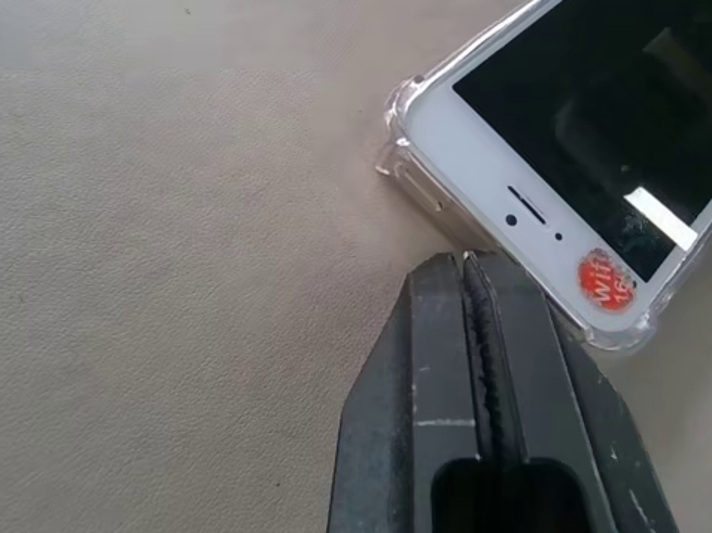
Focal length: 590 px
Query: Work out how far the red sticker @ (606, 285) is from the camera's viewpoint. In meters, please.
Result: 0.108 meters
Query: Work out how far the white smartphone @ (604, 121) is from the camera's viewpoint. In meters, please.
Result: 0.119 meters
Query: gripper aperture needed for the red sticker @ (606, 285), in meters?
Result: 0.012 meters
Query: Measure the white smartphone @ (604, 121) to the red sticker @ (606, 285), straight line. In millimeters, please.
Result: 34 millimeters
